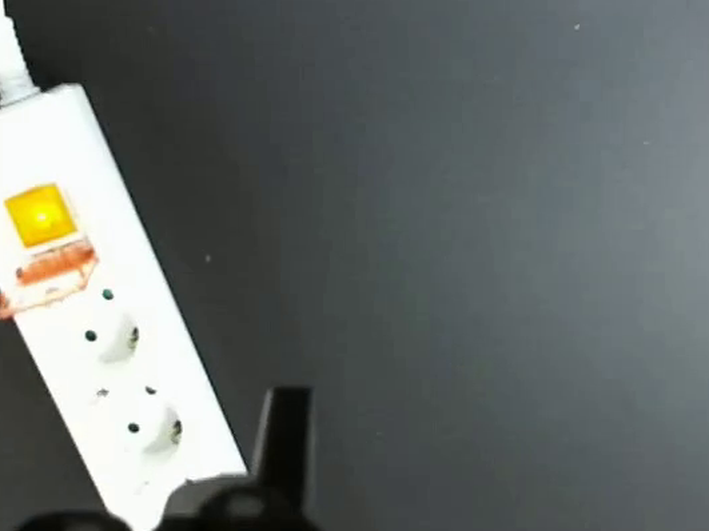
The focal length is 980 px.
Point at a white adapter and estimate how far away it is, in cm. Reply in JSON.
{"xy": [27, 160], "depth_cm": 34.8}
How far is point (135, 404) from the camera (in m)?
0.398
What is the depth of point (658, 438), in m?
0.420
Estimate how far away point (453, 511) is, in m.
0.433
